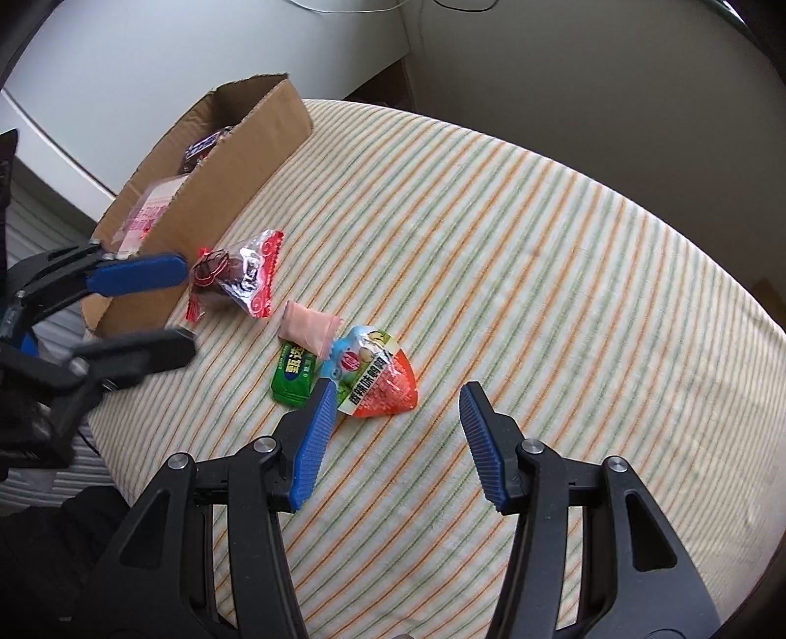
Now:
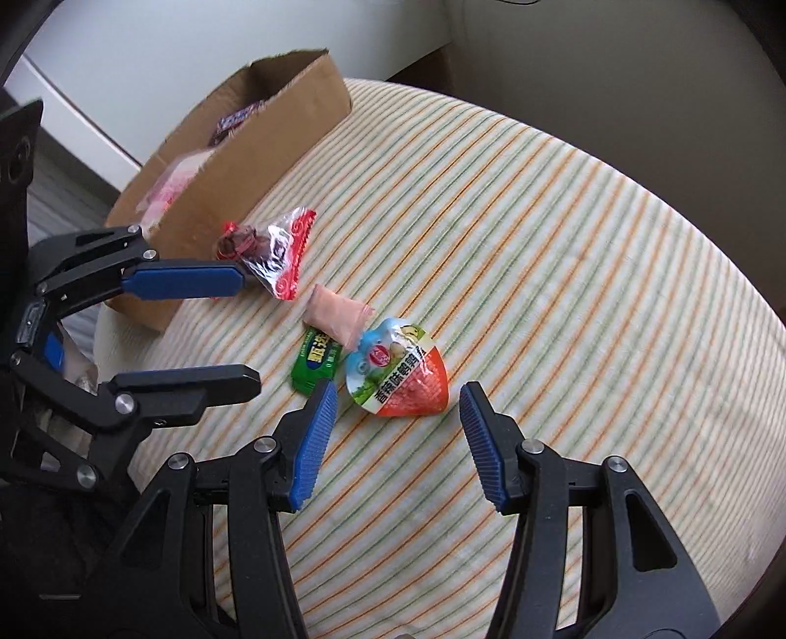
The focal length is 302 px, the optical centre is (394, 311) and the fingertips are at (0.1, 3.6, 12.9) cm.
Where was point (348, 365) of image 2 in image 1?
[322, 373]
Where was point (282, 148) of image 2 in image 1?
[249, 172]
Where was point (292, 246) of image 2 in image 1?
[263, 266]
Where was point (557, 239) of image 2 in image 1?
[511, 238]
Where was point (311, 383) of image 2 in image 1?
[290, 393]
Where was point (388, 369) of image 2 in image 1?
[359, 373]
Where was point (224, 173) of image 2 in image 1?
[195, 200]
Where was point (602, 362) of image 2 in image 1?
[562, 350]
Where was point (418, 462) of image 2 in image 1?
[396, 458]
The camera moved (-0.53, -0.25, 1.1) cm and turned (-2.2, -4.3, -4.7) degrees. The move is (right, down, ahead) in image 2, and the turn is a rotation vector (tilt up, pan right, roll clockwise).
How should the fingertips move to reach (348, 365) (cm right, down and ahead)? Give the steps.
Same point in image 1: (322, 373)
Lens distortion: small
With the camera's turn undone = (322, 373) rotated by (2.2, 4.3, 4.7) degrees = (342, 355)
Shift in y = 355 - 365 = -10 px
Pixels from centre = 355 - 311 = 44 px
Depth = (focal length · move down - pixels from centre · move ahead) / shift = (302 · (-0.25) - 44 · 1.1) / (-10) = (-75.5 - 48.4) / (-10) = -123.9 / (-10) = 12.4 cm
Right of the camera = (x - centre x) · depth / focal length = (348 - 394) · 12.4 / 302 = -1.9 cm
Down from the camera = (y - centre y) · depth / focal length = (365 - 311) · 12.4 / 302 = 2.2 cm
Offset = (right, down, depth) - fingertips = (-1.9, 2.2, 12.4) - (0.1, 3.6, 12.9) = (-2.0, -1.4, -0.5) cm
Between the fingers? maybe
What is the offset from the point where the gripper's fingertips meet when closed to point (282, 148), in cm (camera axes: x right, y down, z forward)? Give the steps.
Same point in image 1: (249, 172)
Lens distortion: too large to triangulate
Depth ≈ 19.5 cm
Right of the camera ≈ -8.5 cm
Down from the camera ≈ -12.5 cm
Offset = (right, down, depth) - fingertips = (-8.5, -12.5, 19.5) - (0.1, 3.6, 12.9) = (-8.6, -16.1, 6.6) cm
Between the fingers? no
